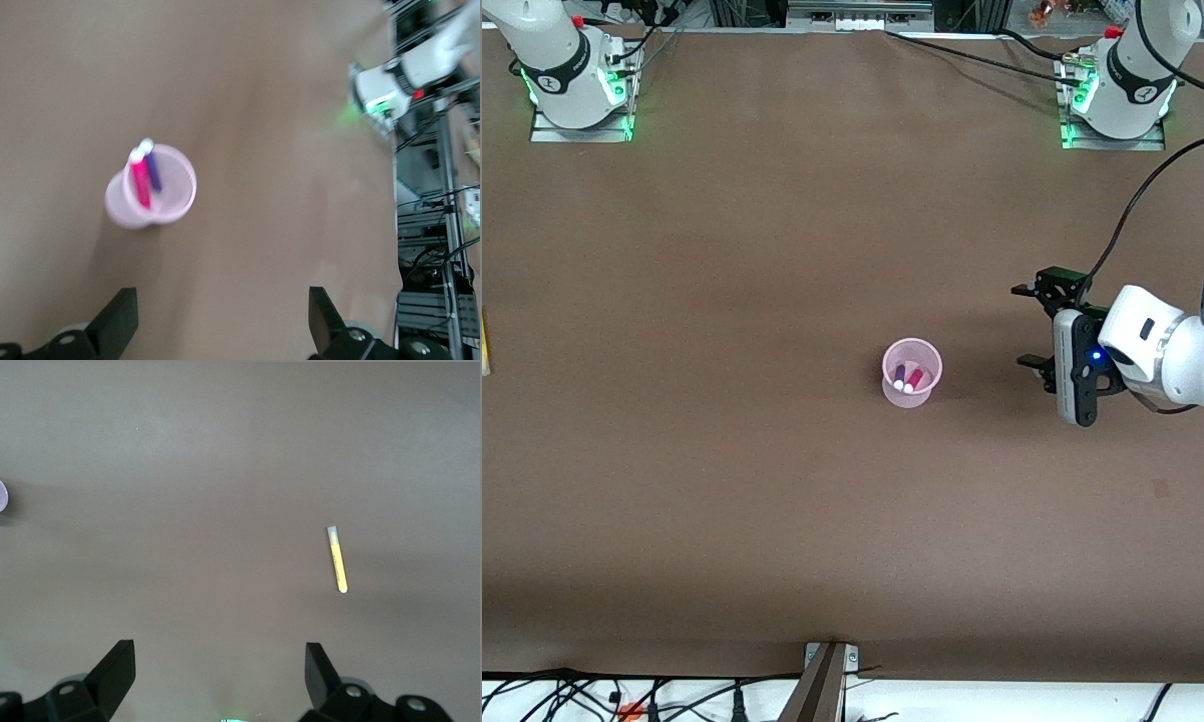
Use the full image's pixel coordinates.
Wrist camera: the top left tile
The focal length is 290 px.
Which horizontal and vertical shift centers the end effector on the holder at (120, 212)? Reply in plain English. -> Move 150mm left and 5mm up.
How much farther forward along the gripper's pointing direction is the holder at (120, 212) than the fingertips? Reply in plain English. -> 218mm or so.
